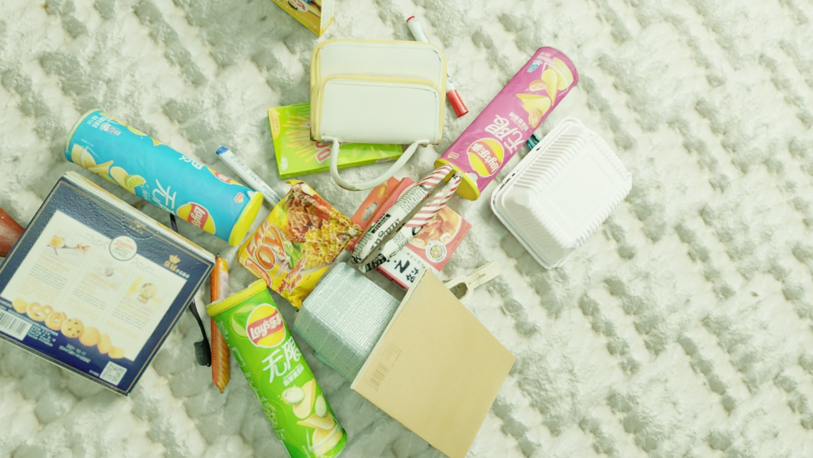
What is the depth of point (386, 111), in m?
0.67
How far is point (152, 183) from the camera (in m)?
0.64
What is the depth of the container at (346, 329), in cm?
67.0
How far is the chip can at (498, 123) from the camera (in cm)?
74.2
